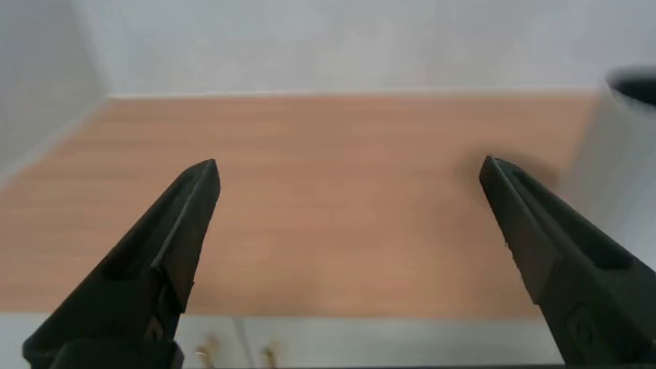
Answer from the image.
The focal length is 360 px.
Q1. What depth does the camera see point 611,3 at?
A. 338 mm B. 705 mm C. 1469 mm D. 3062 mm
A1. B.

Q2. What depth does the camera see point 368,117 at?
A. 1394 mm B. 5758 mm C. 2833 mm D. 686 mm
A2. D.

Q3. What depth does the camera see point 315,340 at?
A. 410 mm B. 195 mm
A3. A.

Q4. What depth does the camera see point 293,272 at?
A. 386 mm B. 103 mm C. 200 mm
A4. A.

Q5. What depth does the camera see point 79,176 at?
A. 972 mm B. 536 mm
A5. B.

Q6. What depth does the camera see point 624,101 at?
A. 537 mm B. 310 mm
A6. B.

